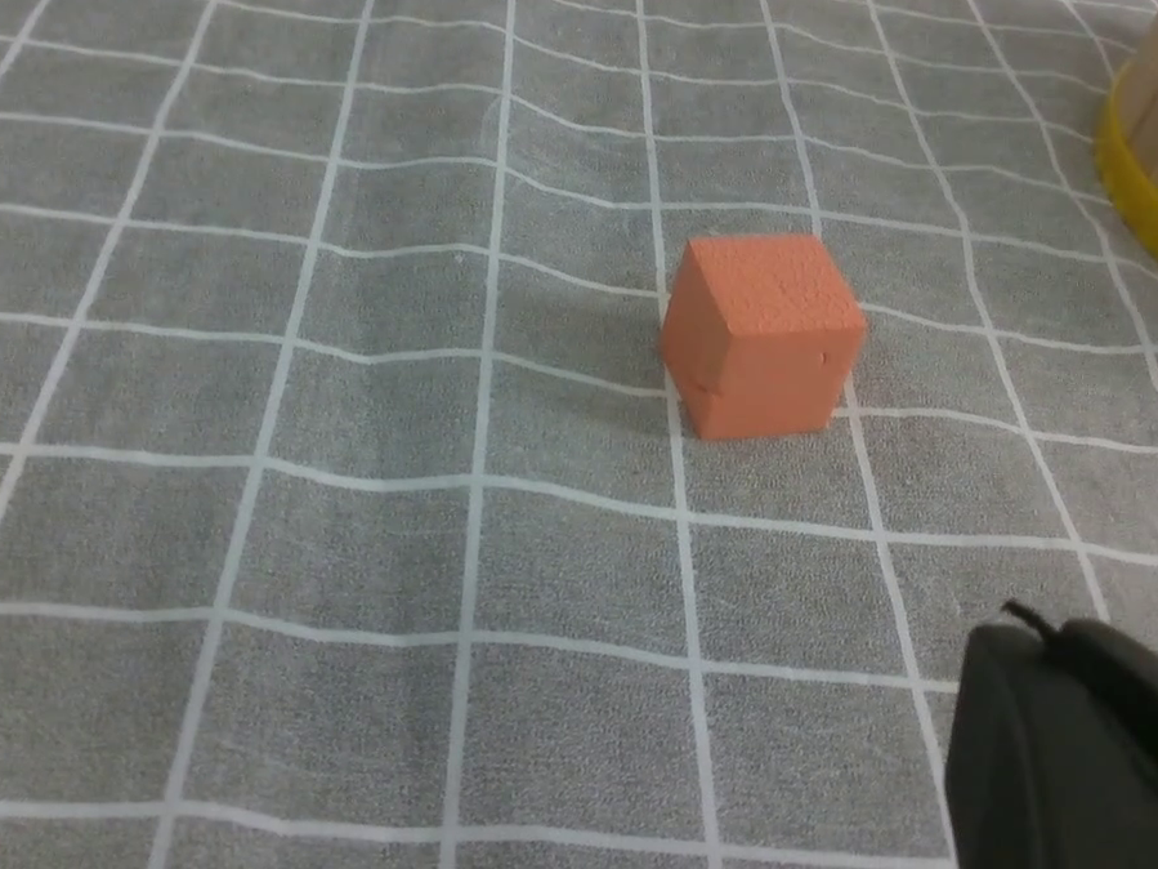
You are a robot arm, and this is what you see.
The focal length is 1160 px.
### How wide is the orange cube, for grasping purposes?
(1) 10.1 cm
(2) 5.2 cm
2

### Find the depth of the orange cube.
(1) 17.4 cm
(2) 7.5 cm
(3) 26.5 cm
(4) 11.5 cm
3

